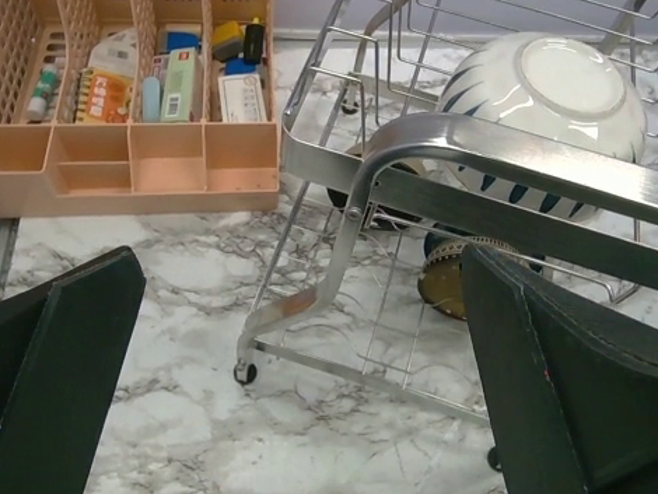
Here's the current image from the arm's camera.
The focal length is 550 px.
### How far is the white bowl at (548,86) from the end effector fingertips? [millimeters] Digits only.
173

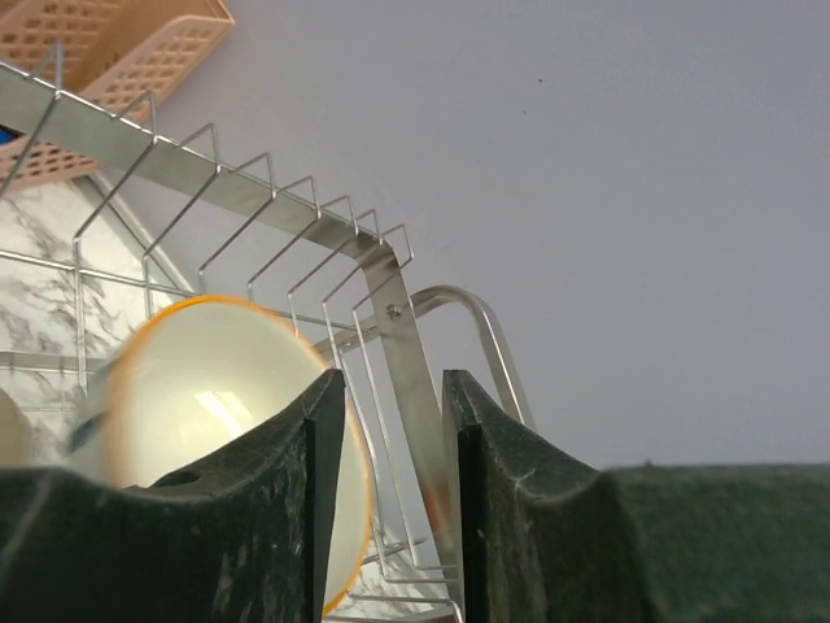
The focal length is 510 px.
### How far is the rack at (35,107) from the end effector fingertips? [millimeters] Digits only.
171

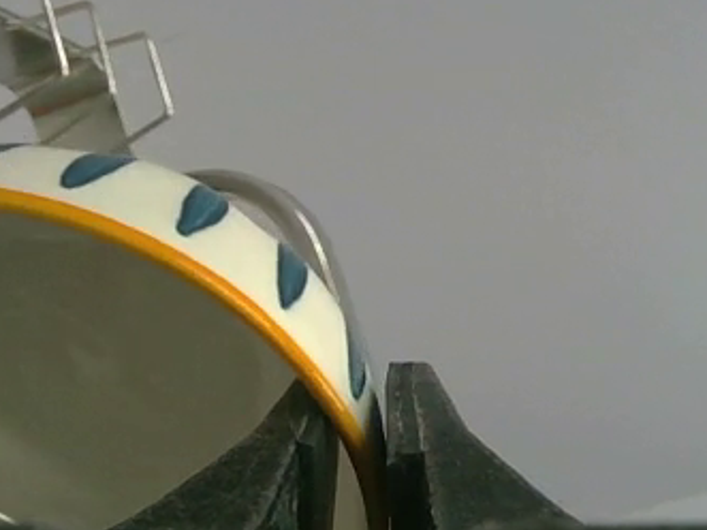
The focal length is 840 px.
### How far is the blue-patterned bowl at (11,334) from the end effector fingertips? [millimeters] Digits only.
70

